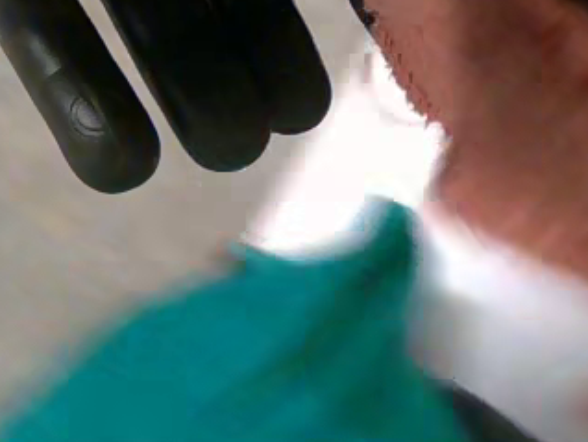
The surface at (219, 293) — depth?
28.4cm.
Which is closer to where the photo was taken from, the surface at (154, 187) or the surface at (320, 280)?
The surface at (320, 280).
Quick check: how far is the surface at (368, 110) from the surface at (320, 280)?
29.3cm.
dist the surface at (526, 394) to the surface at (219, 293)?
12.8cm.
